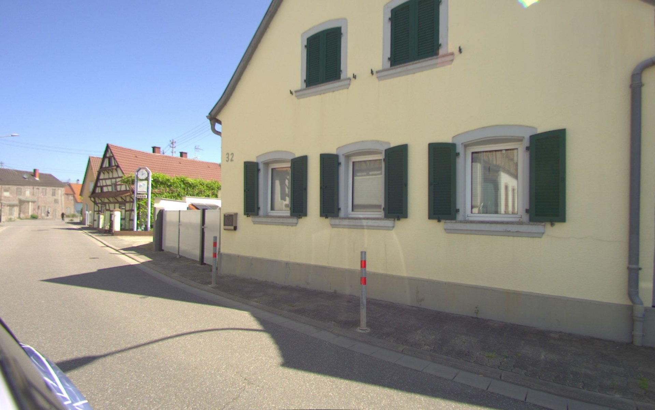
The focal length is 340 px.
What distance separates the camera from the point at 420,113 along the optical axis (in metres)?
5.57

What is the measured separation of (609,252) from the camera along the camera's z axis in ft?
13.7

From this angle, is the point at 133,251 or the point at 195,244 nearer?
the point at 195,244

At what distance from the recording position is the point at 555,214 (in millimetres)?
4495

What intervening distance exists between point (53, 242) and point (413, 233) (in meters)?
14.6

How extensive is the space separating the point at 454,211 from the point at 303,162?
3039 mm

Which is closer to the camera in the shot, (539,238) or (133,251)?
(539,238)

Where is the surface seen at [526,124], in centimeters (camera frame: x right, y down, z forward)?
(285, -107, 476)

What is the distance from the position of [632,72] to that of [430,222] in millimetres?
3023

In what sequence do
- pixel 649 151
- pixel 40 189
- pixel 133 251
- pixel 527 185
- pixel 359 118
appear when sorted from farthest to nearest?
pixel 40 189
pixel 133 251
pixel 359 118
pixel 527 185
pixel 649 151

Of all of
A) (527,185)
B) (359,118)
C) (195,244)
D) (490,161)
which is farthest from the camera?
(195,244)

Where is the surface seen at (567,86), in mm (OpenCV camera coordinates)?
(3204, -1485, 4457)

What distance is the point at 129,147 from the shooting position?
3071 centimetres

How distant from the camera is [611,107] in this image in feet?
13.8

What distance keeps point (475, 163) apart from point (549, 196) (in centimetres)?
115

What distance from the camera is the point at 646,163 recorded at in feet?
12.9

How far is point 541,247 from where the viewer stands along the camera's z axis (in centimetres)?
456

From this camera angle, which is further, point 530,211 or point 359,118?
point 359,118

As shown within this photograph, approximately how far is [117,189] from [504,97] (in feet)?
102

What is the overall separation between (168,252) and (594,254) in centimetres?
1111

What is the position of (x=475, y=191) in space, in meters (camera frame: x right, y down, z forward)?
(2.40, -0.19, 5.35)

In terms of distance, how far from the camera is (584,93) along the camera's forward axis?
14.2ft

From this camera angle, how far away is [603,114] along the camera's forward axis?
424cm
